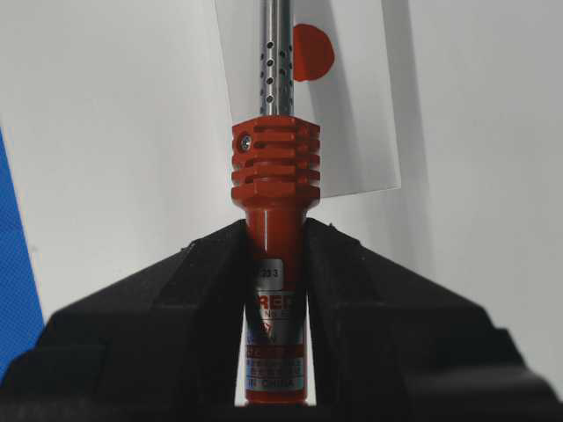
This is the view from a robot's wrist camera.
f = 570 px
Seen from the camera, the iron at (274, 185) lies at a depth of 14.6 cm.
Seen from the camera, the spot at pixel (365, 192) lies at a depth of 20.0 cm.
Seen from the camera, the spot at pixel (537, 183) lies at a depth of 21.7 cm.
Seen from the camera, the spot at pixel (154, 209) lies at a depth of 21.5 cm.
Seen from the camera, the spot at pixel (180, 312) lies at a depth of 8.1 cm.
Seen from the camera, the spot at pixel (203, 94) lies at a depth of 21.1 cm.
